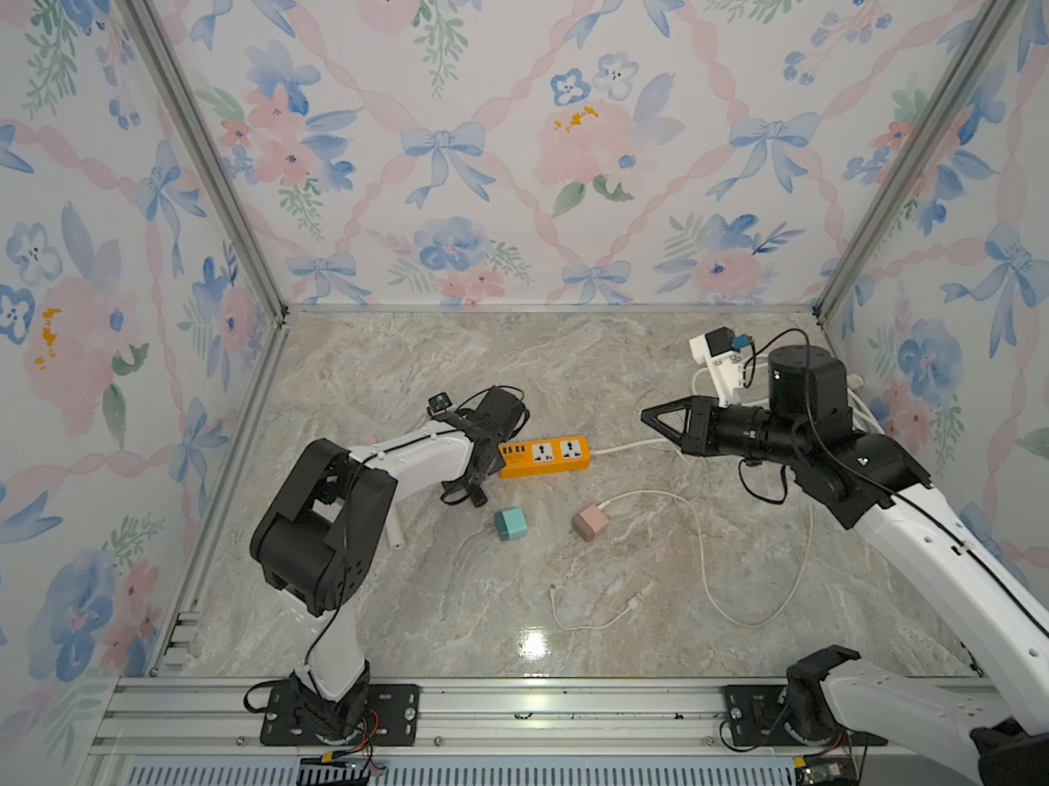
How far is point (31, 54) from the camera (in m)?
0.64
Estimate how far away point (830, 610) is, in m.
0.85
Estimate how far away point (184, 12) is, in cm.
81.8
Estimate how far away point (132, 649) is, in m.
0.81
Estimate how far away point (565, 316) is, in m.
1.22
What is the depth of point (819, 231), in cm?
111.5
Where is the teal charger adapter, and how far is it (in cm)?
(511, 523), 90.6 cm
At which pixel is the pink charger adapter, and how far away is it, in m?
(587, 524), 0.903 m
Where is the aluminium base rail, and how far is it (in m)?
(238, 738), 0.736 m
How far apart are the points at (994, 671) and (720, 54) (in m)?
0.83
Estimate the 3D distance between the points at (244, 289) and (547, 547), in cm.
78.6
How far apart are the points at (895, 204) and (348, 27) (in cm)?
96.7
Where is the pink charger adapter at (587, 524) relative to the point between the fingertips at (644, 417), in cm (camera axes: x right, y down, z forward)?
-4.9, 18.4, 18.3
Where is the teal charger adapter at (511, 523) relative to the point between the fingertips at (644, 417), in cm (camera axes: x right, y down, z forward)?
-16.9, 18.4, 18.6
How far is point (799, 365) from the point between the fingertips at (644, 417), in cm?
21.2
